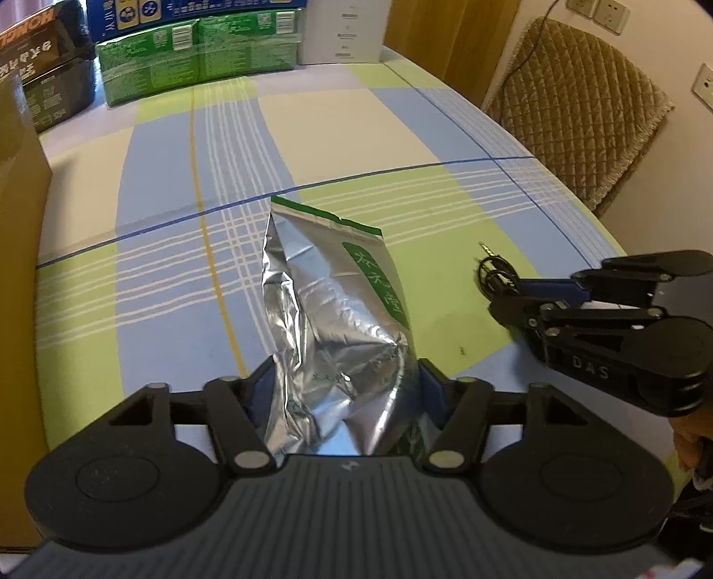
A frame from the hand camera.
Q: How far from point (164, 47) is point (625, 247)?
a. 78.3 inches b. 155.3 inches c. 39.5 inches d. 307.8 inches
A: c. 39.5 inches
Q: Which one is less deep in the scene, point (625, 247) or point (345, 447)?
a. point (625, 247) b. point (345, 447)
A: b. point (345, 447)
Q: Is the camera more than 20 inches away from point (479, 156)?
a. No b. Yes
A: a. No
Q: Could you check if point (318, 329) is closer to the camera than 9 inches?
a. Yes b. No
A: a. Yes
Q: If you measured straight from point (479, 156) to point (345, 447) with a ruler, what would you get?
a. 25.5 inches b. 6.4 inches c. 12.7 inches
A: c. 12.7 inches
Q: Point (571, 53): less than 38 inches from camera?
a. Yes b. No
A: a. Yes
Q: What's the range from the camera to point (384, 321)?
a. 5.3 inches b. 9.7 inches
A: a. 5.3 inches
